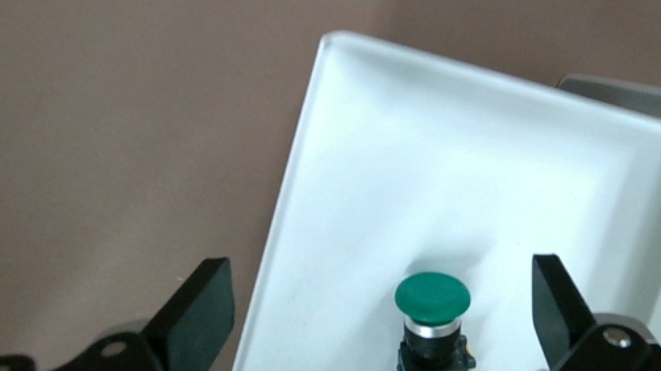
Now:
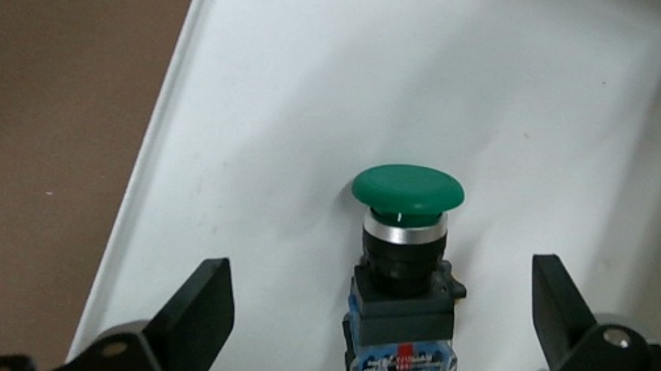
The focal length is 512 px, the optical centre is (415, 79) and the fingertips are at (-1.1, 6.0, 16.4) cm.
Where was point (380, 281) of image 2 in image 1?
[417, 359]
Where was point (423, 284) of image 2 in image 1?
[446, 359]
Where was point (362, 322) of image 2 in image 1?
out of view
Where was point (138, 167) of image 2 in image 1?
[256, 288]
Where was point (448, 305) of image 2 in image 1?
out of view
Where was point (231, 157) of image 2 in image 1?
[313, 276]
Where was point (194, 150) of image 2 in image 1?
[289, 274]
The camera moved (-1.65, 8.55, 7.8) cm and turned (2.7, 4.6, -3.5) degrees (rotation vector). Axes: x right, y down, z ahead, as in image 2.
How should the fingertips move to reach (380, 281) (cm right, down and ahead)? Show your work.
Same point in image 1: (417, 359)
Lens distortion: small
Without the rotation = (417, 359) rotated by (-2.7, -4.6, 3.5) degrees = (357, 391)
Parallax in y = 391 - 281 = 110 px
Pixels from centre = 391 - 79 = 312 px
Depth = (focal length * move down - pixels from centre * move ahead) / parallax = (512 * 8.55 - 312 * 7.8) / 110 = (4377.6 - 2433.6) / 110 = 1944 / 110 = 17.7 cm
Right of the camera = (x - centre x) * depth / focal length = (380 - 415) * 17.7 / 512 = -1.2 cm
Down from the camera = (y - centre y) * depth / focal length = (281 - 79) * 17.7 / 512 = 7.0 cm
From the fingertips = (right, down, depth) - fingertips = (-1.2, 7.0, 17.7) - (-1.1, 6.0, 16.4) = (-0.1, 1.0, 1.3) cm
Between the fingers? maybe
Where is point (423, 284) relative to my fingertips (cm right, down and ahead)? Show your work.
Same point in image 1: (446, 359)
Lens distortion: small
Without the rotation = (446, 359) rotated by (-2.7, -4.6, 3.5) degrees = (387, 391)
Parallax in y = 391 - 284 = 107 px
Pixels from centre = 391 - 79 = 312 px
Depth = (focal length * move down - pixels from centre * move ahead) / parallax = (512 * 8.55 - 312 * 7.8) / 107 = (4377.6 - 2433.6) / 107 = 1944 / 107 = 18.2 cm
Right of the camera = (x - centre x) * depth / focal length = (423 - 415) * 18.2 / 512 = 0.3 cm
Down from the camera = (y - centre y) * depth / focal length = (284 - 79) * 18.2 / 512 = 7.3 cm
From the fingertips = (right, down, depth) - fingertips = (0.3, 7.3, 18.2) - (-1.1, 6.0, 16.4) = (1.4, 1.3, 1.8) cm
Between the fingers? no
